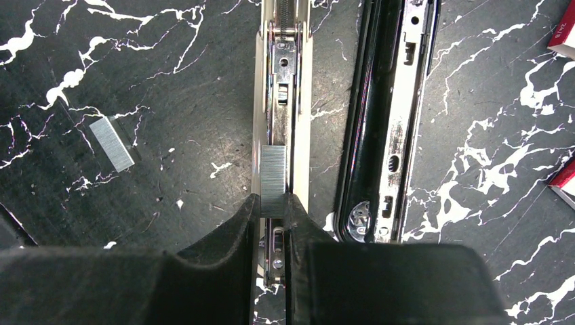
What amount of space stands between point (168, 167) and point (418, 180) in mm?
157

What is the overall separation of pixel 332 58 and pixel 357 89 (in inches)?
0.92

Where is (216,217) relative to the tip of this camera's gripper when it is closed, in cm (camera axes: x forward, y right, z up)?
(4.0, -3.8, -1.6)

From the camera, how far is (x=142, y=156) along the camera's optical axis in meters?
0.18

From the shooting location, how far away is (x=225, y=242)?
0.277ft

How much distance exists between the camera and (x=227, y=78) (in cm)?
17.3

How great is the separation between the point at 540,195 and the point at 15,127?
332mm

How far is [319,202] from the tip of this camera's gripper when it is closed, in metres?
0.05

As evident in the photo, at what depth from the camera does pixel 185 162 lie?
0.18 meters

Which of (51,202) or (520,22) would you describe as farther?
(51,202)

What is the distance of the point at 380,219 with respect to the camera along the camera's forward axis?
0.16m

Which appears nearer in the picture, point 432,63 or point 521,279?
point 432,63

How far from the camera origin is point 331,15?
0.17 metres

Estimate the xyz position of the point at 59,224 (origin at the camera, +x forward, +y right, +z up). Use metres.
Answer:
(0.190, -0.150, -0.039)

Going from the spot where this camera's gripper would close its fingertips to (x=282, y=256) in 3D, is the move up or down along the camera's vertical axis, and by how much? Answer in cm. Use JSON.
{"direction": "down", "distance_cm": 3.2}

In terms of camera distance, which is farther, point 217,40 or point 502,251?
point 502,251

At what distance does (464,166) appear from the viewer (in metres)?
0.18

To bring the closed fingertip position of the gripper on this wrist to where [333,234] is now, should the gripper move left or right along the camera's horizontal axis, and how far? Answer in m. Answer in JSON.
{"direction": "right", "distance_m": 0.037}

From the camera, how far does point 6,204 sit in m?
0.19

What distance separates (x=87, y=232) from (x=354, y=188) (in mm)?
174

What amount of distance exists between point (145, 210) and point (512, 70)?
0.792 feet

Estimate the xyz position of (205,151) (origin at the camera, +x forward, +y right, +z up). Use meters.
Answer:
(0.181, -0.051, 0.009)

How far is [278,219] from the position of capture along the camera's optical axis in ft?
0.51

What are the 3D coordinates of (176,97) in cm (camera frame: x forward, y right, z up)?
(17.5, -6.7, 4.0)

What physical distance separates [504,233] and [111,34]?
0.27 metres
